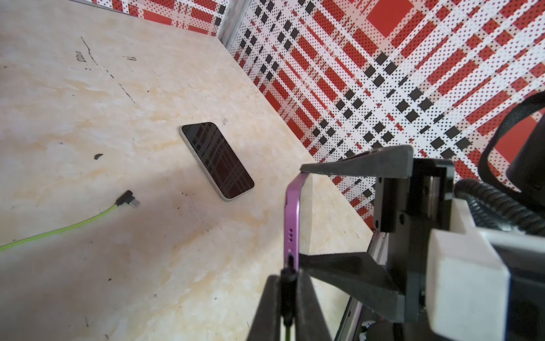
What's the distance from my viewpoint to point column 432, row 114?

44.6 centimetres.

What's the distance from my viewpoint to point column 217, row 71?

55.8 centimetres.

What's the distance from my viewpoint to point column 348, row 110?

55.2 centimetres.

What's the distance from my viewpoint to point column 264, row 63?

67.0 centimetres.

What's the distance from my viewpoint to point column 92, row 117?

30.6 centimetres.

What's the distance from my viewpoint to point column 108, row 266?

22.7 centimetres.

